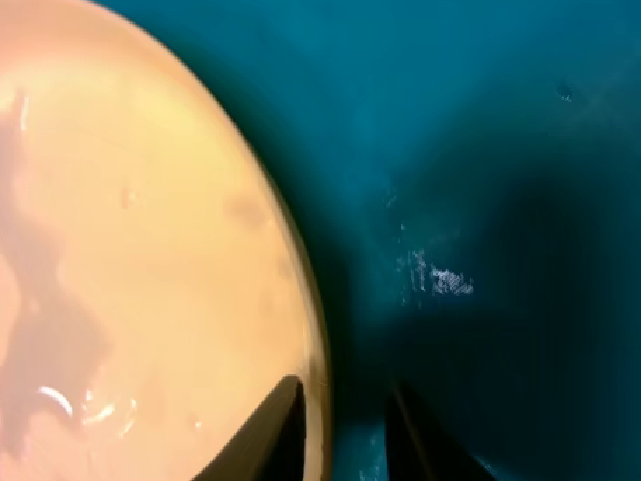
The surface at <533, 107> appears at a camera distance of 87 mm.
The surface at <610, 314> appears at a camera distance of 84 mm.
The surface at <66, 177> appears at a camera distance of 130 mm.
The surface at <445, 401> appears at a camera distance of 98 mm.
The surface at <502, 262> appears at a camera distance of 91 mm.
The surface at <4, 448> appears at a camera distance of 149 mm.
